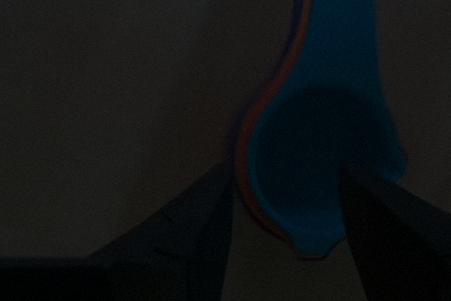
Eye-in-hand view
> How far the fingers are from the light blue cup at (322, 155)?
About 3 inches.
